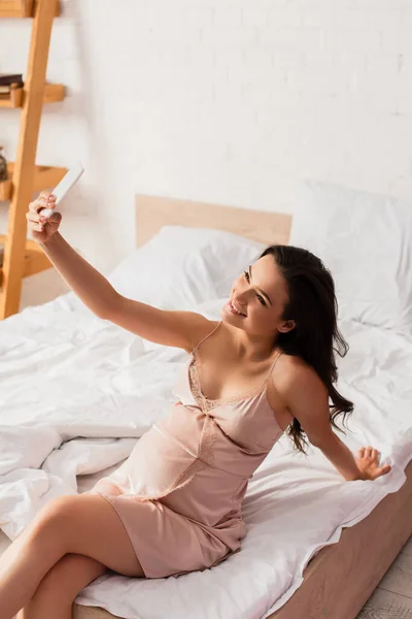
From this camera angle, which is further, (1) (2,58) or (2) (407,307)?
(1) (2,58)

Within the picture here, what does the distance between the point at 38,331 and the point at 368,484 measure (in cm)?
127

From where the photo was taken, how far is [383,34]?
8.70ft

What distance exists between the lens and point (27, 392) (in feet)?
6.95

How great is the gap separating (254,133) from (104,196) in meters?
0.72

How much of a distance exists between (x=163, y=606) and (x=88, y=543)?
155mm

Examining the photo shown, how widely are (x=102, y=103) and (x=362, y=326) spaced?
4.65 ft

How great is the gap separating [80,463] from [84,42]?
79.9 inches

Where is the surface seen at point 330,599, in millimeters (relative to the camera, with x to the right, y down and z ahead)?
(229, 535, 1568)

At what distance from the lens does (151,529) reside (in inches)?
55.6

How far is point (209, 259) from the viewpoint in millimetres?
2850

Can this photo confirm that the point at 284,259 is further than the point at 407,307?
No

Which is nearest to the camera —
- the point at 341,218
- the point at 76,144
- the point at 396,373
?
the point at 396,373

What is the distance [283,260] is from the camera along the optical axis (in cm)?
148

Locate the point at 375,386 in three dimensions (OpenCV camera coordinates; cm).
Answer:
(44, 20, 218)

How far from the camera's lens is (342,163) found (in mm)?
2842

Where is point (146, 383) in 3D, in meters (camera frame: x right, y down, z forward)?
(-0.15, 0.19, 2.16)

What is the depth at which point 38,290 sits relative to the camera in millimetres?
3711

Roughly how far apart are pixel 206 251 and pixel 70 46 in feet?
3.42

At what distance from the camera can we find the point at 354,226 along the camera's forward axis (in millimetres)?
2652

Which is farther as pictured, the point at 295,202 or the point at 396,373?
the point at 295,202

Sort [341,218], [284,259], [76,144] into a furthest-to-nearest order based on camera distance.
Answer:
[76,144] → [341,218] → [284,259]

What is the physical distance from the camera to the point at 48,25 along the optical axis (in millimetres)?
3150
